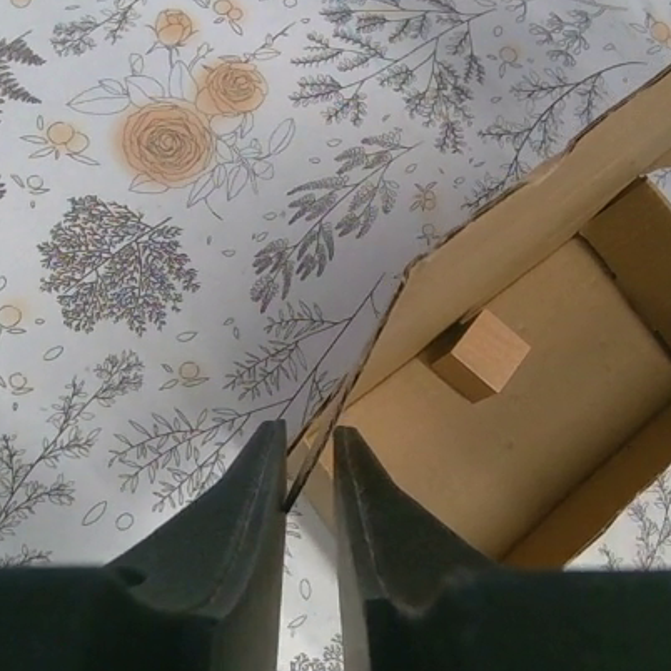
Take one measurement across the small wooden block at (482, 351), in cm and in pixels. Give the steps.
Physical span ≈ 3.2 cm
Endpoints: (452, 386), (505, 326)
Apparent span = √((505 - 452)² + (386 - 326)²) = 80 px
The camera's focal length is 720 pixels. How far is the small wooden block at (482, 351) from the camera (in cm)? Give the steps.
Depth = focal length × physical span / apparent span = 720 × 3.2 / 80 = 28.8 cm
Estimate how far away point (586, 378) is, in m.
0.32
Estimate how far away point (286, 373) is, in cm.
29.4
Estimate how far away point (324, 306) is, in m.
0.30
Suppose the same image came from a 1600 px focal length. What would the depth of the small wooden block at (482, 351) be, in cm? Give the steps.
Depth = focal length × physical span / apparent span = 1600 × 3.2 / 80 = 64.0 cm
